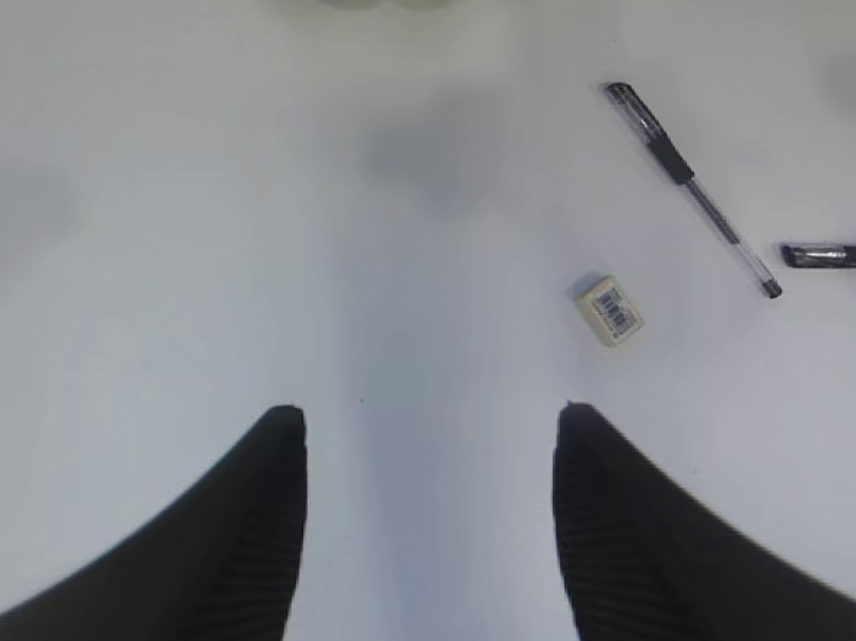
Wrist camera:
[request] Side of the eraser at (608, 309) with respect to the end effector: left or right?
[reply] right
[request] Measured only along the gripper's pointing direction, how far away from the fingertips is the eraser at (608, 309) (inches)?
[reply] 9.4 inches
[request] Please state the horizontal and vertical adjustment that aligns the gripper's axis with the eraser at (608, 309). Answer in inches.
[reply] 3.7 inches right, then 3.2 inches down
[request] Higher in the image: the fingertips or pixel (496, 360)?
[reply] pixel (496, 360)
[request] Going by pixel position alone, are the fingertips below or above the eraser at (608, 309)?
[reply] below
